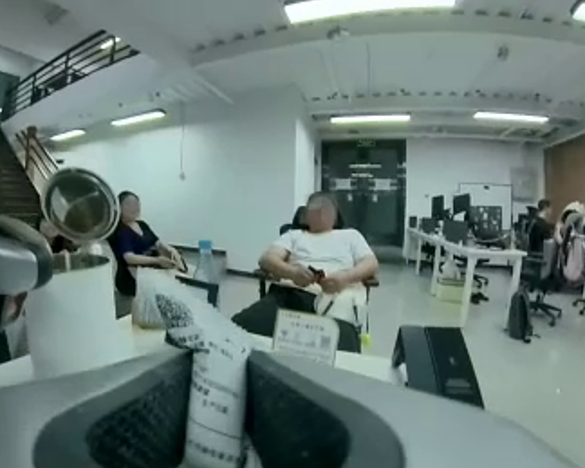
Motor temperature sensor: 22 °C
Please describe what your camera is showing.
A person in a white T-shirt sits in a chair facing a table, with other people, desks and monitors around the room and a printed white packet held in the gripper up front.

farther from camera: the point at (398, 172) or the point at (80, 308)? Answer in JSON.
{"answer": "point at (398, 172)"}

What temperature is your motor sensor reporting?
My motor temperature sensor reads 22 °C.

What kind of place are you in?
An indoor office

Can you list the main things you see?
People, chairs, desks, monitors, a white canister, a bottle, a backpack, stairs

